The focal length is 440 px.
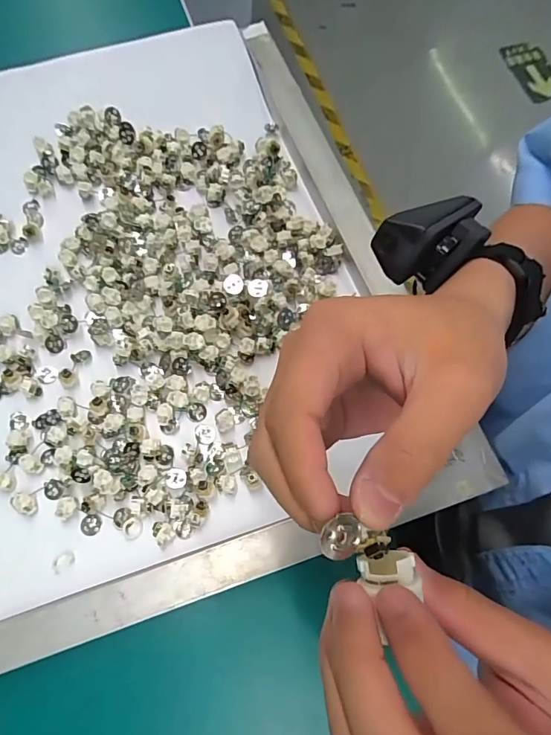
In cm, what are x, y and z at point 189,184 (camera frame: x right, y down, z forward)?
(-8.5, -16.8, 44.7)

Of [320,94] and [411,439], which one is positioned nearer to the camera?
[411,439]

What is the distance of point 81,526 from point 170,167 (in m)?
0.340

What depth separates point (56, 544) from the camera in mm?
289

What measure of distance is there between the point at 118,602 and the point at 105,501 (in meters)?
0.072

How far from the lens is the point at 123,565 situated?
286mm

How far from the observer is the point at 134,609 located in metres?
0.259

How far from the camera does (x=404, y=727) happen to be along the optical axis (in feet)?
0.347

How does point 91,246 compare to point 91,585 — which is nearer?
point 91,585

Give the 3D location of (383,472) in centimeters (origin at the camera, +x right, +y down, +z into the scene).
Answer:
(3.5, 3.6, 14.3)

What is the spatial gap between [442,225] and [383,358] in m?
0.113

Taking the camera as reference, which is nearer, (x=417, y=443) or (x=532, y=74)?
(x=417, y=443)

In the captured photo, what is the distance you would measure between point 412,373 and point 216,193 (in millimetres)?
325

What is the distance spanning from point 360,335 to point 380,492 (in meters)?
0.056

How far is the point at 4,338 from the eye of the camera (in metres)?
0.358

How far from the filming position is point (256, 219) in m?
0.418

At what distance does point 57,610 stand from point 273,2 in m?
2.167

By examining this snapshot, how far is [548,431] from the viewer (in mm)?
282

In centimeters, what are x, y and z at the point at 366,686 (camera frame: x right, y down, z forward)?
(2.5, 9.0, 11.2)

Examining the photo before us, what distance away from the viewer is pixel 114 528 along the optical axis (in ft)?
0.979

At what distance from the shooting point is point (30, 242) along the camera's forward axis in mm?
404

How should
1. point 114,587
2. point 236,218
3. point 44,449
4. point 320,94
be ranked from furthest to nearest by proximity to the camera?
point 320,94
point 236,218
point 44,449
point 114,587

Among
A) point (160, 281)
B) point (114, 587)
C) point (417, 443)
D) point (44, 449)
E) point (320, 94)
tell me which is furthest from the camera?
point (320, 94)
